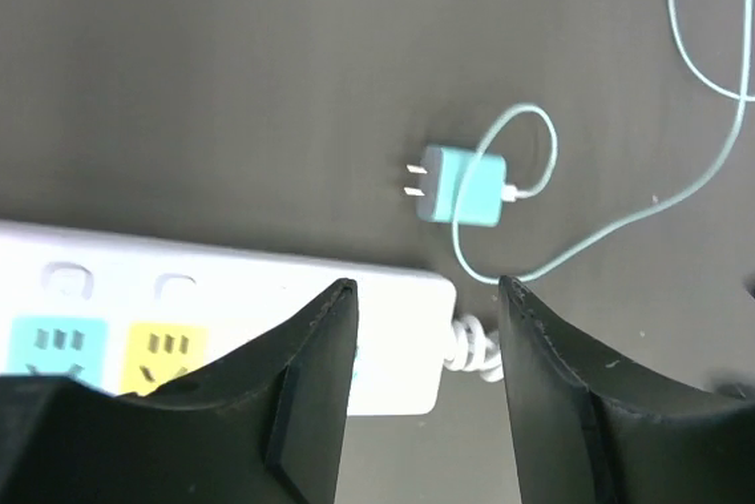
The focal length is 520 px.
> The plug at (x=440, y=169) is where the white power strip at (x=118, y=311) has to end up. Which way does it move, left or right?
right
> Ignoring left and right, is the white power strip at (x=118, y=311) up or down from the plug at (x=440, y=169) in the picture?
down
